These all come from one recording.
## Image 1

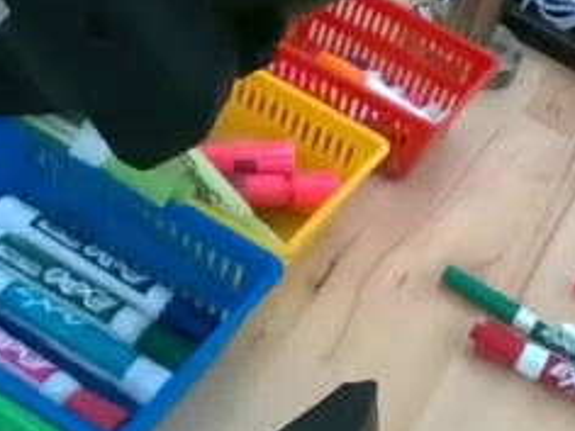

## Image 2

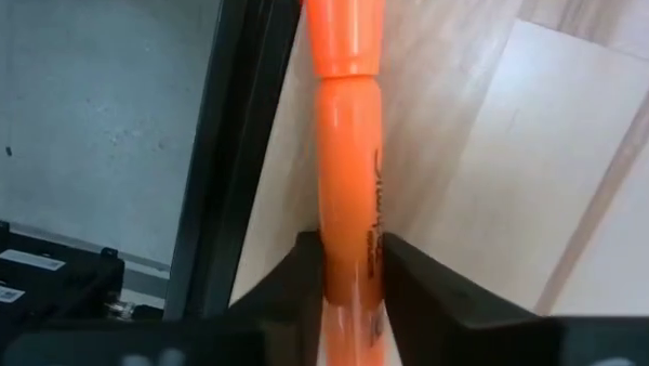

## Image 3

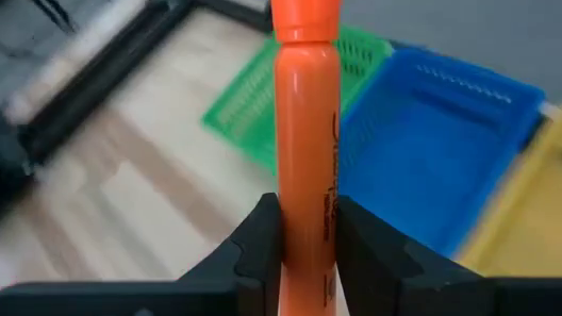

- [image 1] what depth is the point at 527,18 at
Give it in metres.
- 0.668 m
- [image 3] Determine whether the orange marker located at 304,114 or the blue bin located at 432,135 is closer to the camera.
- the orange marker
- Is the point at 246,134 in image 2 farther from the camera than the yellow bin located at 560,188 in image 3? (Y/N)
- N
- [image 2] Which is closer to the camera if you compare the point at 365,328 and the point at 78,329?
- the point at 78,329
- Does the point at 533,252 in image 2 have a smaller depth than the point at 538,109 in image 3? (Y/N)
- Y
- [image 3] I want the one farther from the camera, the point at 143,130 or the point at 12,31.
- the point at 12,31
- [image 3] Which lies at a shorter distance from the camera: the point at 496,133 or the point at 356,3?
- the point at 496,133
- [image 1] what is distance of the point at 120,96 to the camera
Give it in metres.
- 0.182 m
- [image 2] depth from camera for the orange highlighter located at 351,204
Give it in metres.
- 0.081 m
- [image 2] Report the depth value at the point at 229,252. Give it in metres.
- 0.094 m
